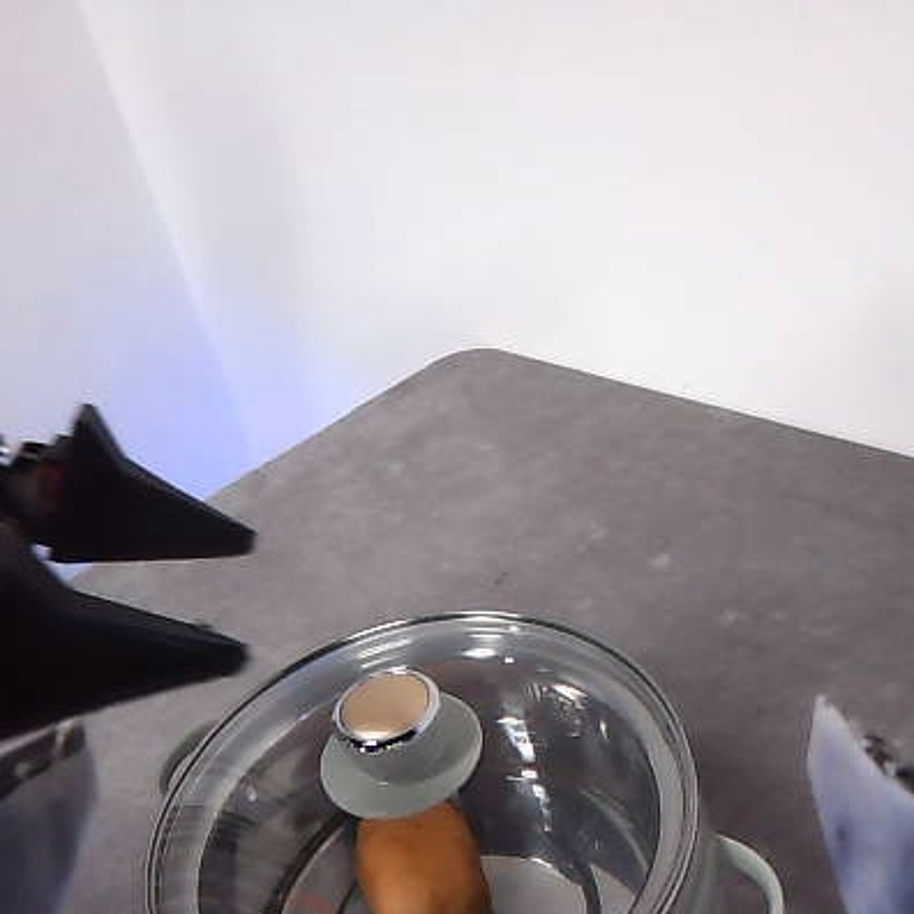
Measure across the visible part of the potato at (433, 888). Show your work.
Physical span ~ 5.2 cm
Opposite edges: (368, 903), (483, 877)
Apparent span = sqrt((483 - 368)**2 + (903 - 877)**2) = 118 px
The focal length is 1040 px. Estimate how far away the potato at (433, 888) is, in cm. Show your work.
Distance from the camera = focal length * physical span / apparent span = 1040 * 5.2 / 118 = 45.8 cm
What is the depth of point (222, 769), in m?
0.497
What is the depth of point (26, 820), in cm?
10.5
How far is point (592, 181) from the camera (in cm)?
89.1
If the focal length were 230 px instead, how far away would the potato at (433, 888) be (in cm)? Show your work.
Distance from the camera = focal length * physical span / apparent span = 230 * 5.2 / 118 = 10.1 cm
